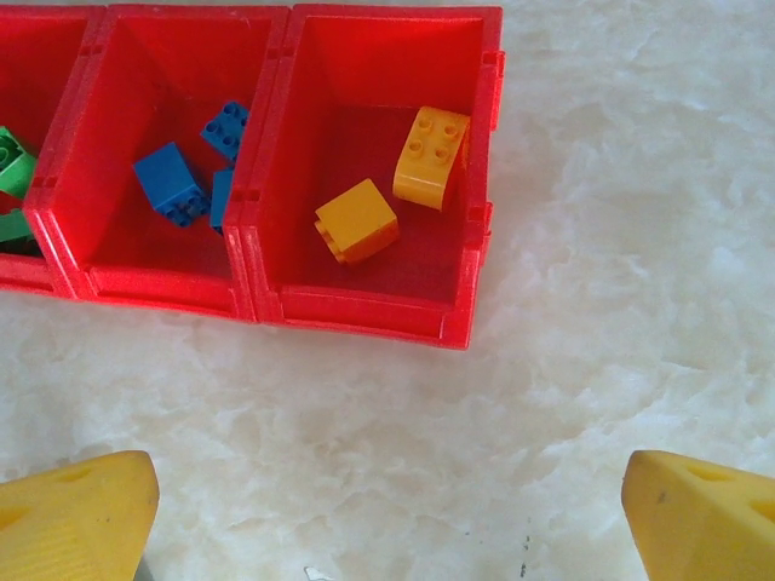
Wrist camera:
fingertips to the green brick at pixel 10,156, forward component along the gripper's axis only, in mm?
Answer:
about 260mm
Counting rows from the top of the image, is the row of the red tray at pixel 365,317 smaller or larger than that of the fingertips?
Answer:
smaller
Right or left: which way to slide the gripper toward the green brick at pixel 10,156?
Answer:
left
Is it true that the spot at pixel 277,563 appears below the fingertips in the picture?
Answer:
yes
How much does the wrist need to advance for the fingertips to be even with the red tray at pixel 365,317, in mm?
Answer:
about 160mm
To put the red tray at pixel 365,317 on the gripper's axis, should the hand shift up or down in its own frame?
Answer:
down
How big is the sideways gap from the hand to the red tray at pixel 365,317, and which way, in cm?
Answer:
left by 1.2cm
